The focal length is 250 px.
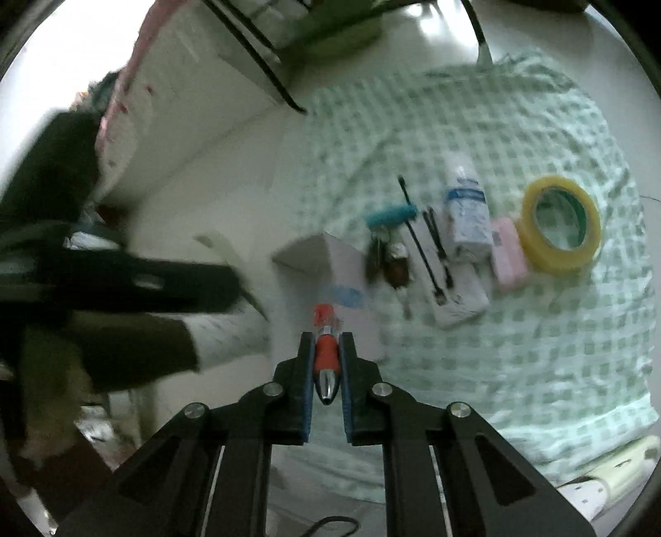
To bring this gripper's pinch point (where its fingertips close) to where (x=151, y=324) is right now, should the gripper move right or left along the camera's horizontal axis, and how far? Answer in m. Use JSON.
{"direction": "left", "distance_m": 0.208}

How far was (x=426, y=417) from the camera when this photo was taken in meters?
0.068

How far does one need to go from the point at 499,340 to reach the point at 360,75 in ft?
1.870

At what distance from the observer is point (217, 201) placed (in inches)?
24.21

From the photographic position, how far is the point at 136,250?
0.989m

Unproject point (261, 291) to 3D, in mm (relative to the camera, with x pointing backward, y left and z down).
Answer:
(-424, 110, 22)

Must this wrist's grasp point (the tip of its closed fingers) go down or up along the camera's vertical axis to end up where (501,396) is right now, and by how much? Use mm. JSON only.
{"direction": "down", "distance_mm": 99}

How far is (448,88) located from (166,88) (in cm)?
67.9

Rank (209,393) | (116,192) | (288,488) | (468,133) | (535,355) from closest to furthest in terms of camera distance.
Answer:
(535,355) < (468,133) < (288,488) < (209,393) < (116,192)

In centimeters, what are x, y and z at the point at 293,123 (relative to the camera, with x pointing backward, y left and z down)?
(-51.0, 7.6, -35.8)

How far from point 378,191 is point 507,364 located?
290mm

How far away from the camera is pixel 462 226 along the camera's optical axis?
0.227 meters

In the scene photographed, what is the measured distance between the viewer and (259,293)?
1.370 feet

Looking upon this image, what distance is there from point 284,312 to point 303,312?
44 mm

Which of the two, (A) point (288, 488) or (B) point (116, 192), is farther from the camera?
(B) point (116, 192)

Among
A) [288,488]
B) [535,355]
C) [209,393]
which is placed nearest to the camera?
[535,355]

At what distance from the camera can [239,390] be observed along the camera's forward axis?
440 mm

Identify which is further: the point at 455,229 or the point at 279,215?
the point at 279,215

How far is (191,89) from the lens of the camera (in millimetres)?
468

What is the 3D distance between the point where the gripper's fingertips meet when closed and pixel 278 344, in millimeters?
165

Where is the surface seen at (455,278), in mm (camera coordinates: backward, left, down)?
(-265, -146, 0)

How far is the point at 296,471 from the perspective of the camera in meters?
0.339

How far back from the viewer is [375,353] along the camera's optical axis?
11.46 inches

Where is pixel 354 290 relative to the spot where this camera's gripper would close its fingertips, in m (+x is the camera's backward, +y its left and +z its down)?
(-0.162, -0.031, -0.023)

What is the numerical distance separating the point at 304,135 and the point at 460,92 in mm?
325

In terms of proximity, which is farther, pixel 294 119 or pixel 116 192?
pixel 116 192

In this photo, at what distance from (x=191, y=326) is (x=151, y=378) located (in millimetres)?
89
